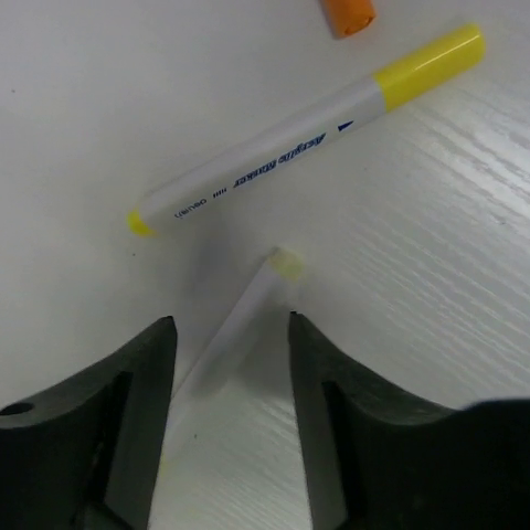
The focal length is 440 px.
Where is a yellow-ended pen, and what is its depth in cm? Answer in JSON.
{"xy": [452, 54], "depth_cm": 12.3}
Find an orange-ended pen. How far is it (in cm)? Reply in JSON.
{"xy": [349, 16], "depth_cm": 12.9}
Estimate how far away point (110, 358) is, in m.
0.104
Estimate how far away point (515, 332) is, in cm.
13.8
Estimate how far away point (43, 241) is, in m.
0.166
